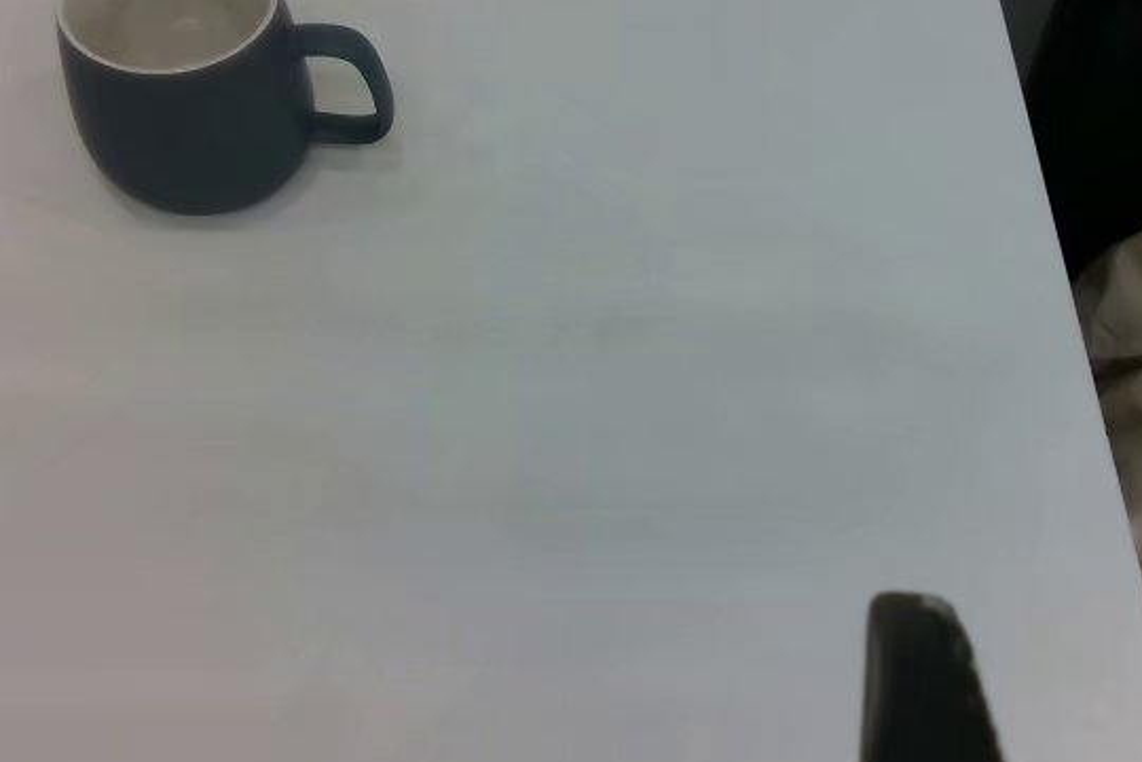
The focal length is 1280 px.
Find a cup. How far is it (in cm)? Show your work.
Location: (172, 113)
Edge pixels: (79, 127), (291, 17)
Size in the image = √((291 − 79)² + (127 − 17)²) = 239 px
True size ≈ 9.7 cm
Depth = focal length × true size / size in the image = 1280 × 9.7 / 239 = 51.9 cm
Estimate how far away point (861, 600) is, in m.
0.509
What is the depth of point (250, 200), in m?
0.556
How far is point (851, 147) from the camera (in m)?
0.625
